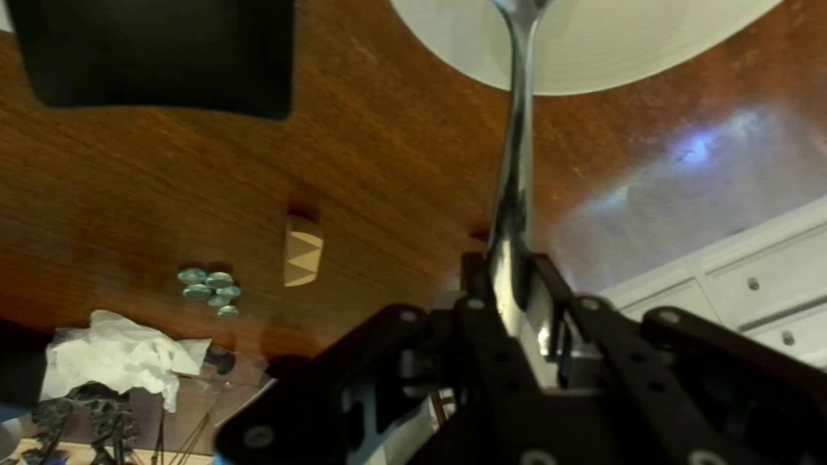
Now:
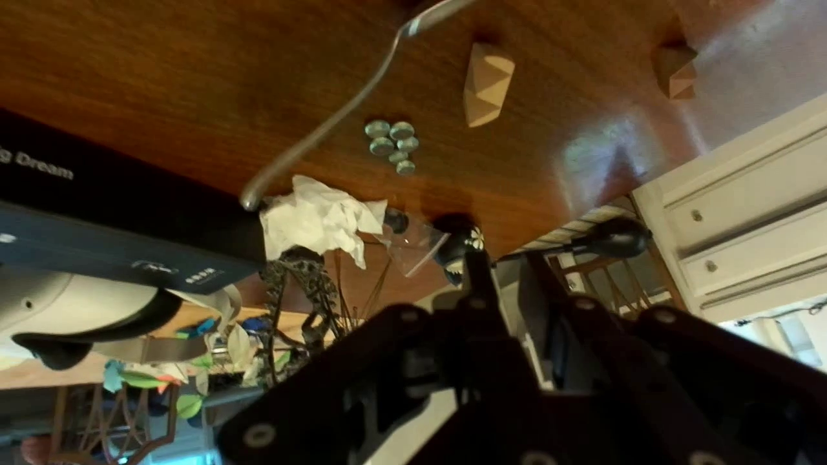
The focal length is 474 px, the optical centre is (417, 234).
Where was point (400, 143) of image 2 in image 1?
[220, 290]
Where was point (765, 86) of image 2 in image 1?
[569, 273]
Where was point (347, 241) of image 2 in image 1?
[152, 382]
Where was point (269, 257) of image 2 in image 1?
[51, 394]
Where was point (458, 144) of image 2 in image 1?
[286, 294]
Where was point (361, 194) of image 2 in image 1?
[179, 331]
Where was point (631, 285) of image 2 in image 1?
hidden
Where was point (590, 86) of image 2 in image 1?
[411, 259]
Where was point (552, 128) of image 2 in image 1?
[381, 288]
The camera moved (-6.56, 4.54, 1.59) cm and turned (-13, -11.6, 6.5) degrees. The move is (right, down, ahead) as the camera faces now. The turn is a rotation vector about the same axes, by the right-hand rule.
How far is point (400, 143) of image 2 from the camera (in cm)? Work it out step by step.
In image 1: (220, 290)
Lens distortion: small
With the camera's turn undone = (220, 290) rotated by (13, 11.6, -6.5) degrees = (327, 197)
Shift in x = 327 − 400 = -73 px
Pixels from centre = 327 − 417 = -90 px
Depth = (focal length × move right − pixels from centre × move ahead) / shift = (474 × (-6.56) − (-90) × 1.59) / (-73) = (-3109.44 − (-143.1)) / (-73) = -2966.34 / (-73) = 40.6 cm
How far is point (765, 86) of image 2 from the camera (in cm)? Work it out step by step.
In image 1: (569, 273)
Lens distortion: small
With the camera's turn undone = (569, 273) rotated by (13, 11.6, -6.5) degrees = (684, 138)
Shift in x = 684 − 765 = -81 px
Pixels from centre = 684 − 417 = 267 px
Depth = (focal length × move right − pixels from centre × move ahead) / shift = (474 × (-6.56) − 267 × 1.59) / (-81) = (-3109.44 − 424.53) / (-81) = -3533.97 / (-81) = 43.6 cm
